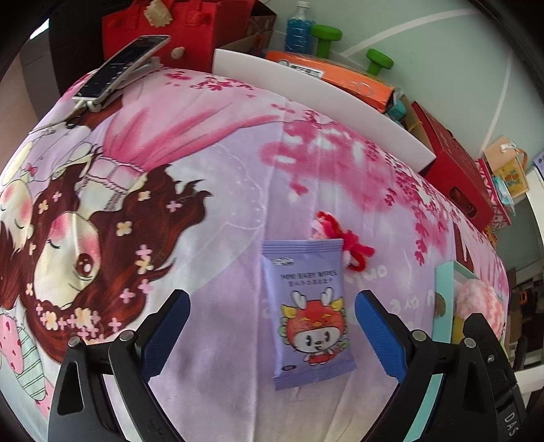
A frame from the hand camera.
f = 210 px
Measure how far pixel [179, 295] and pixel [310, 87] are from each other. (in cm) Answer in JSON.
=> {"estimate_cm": 30.3}
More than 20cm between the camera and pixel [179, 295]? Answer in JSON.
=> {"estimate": false}
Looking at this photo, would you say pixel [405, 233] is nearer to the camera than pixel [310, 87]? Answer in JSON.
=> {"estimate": true}
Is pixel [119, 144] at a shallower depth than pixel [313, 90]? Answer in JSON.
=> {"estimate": true}
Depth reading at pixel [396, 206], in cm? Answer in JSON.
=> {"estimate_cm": 21.7}
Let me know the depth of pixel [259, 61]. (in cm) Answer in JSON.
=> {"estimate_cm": 22.7}
